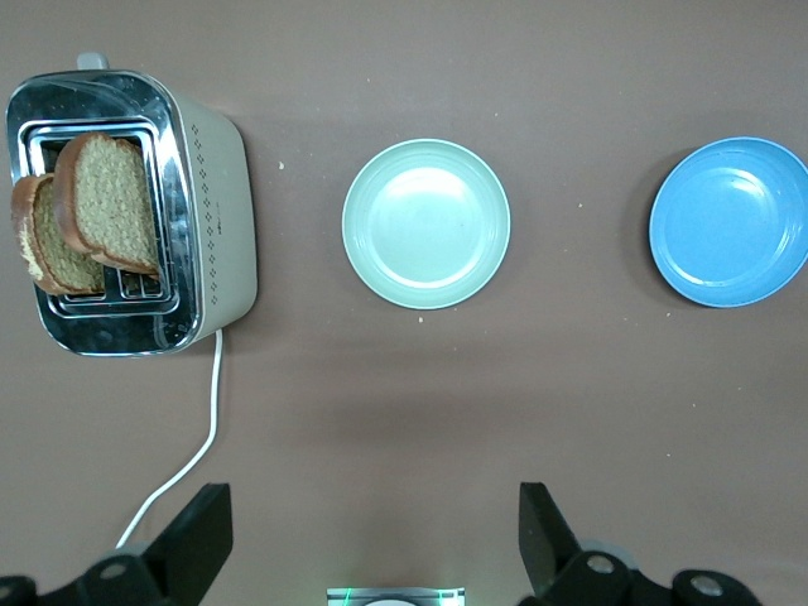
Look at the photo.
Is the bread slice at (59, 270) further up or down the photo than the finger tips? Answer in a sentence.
In the photo, the bread slice at (59, 270) appears further up.
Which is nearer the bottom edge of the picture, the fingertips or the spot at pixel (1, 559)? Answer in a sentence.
The spot at pixel (1, 559) is closer to the bottom edge than the fingertips.
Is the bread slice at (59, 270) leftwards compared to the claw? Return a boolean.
True
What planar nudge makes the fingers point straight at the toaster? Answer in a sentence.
18cm to the left and 5cm up should do it.
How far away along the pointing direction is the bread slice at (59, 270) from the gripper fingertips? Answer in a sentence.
I'd say 25cm.
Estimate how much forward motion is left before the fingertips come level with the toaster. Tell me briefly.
29cm in the pointing direction.
